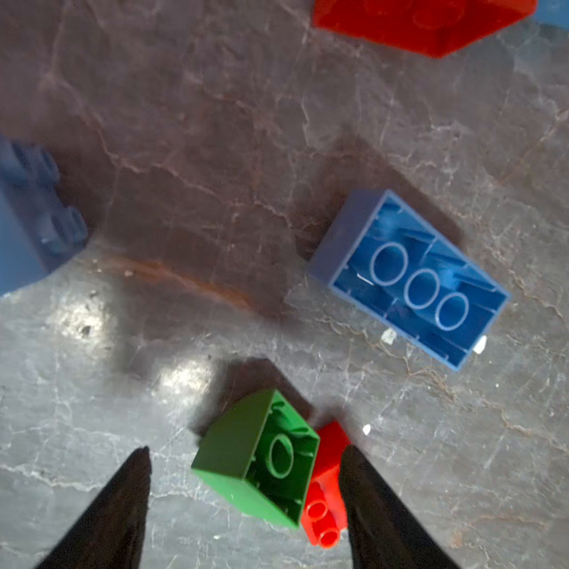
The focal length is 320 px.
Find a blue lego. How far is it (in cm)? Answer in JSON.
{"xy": [386, 261], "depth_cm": 10.6}
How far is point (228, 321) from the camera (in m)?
0.119
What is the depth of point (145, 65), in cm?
9.3
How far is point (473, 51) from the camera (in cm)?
11.1
